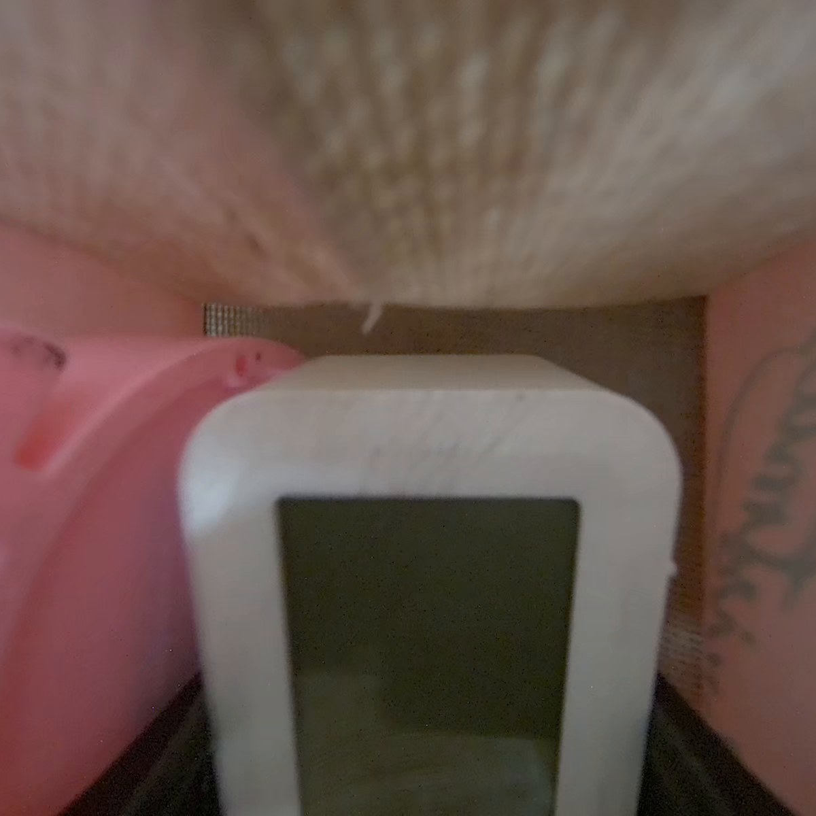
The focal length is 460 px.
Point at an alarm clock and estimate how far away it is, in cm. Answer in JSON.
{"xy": [428, 511], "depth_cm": 6.4}
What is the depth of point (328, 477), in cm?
6.3
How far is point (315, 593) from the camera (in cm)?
6.7
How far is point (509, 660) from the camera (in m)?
0.069
